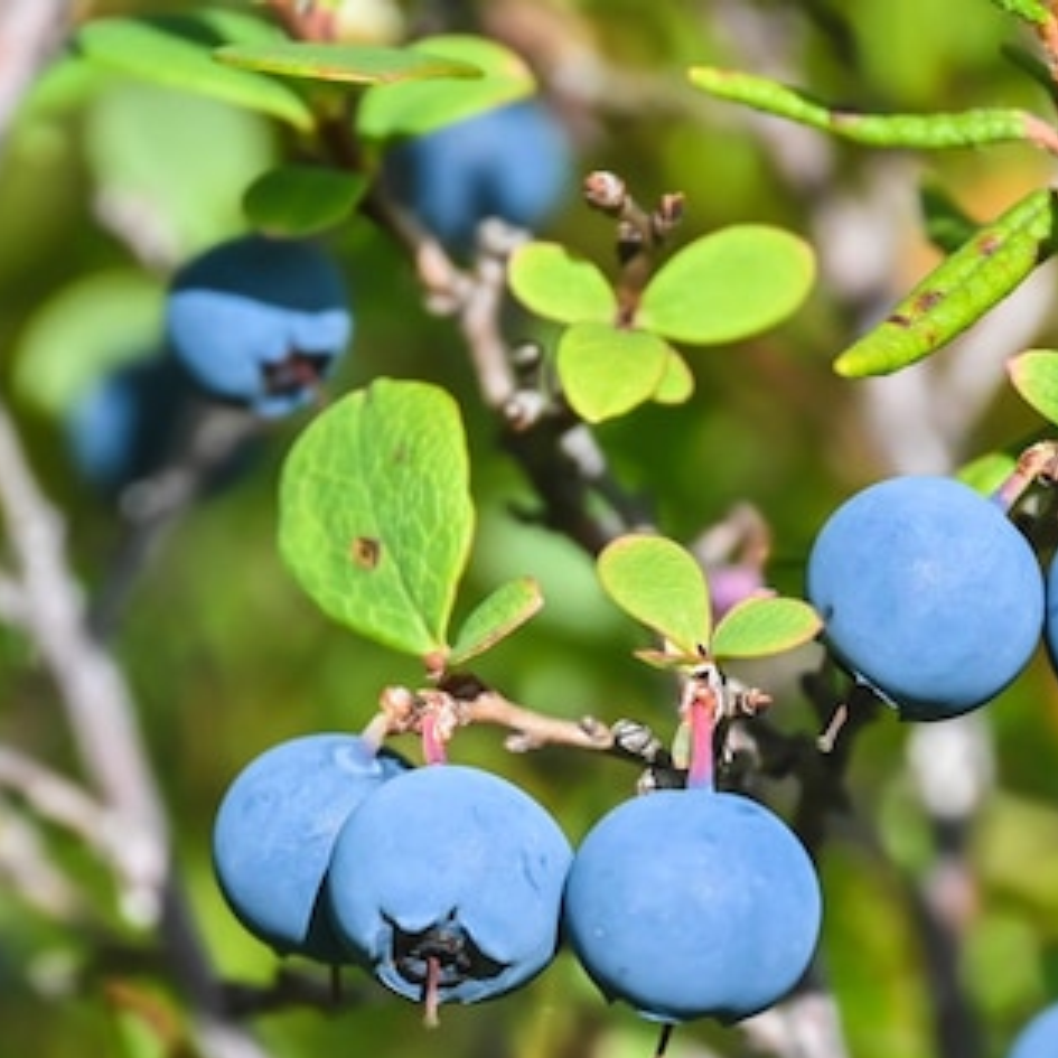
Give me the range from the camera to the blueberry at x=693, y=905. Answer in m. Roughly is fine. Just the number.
0.14
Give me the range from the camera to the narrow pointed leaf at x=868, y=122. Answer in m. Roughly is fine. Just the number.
0.15
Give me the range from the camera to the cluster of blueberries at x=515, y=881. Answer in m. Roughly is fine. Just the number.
0.15
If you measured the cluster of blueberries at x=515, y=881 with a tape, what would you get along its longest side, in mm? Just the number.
22
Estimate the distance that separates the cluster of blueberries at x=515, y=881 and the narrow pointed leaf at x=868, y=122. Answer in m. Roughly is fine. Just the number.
0.03
